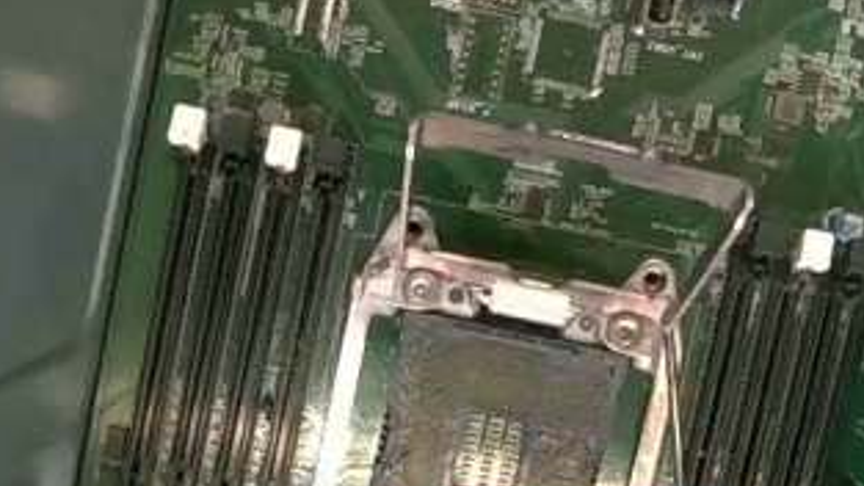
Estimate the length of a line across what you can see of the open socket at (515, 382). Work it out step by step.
Real size ≈ 8.0 cm
Endpoints: (343, 333), (677, 428)
Size in the image = √((677 − 343)² + (428 − 333)²) = 347 px
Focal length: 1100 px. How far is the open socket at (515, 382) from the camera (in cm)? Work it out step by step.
Depth = focal length × real size ÷ size in the image = 1100 × 8.0 ÷ 347 = 25.4 cm
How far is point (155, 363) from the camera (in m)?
0.247
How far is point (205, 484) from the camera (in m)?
0.251
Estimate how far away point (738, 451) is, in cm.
25.2
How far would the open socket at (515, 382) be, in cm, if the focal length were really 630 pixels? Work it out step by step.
Depth = focal length × real size ÷ size in the image = 630 × 8.0 ÷ 347 = 14.5 cm
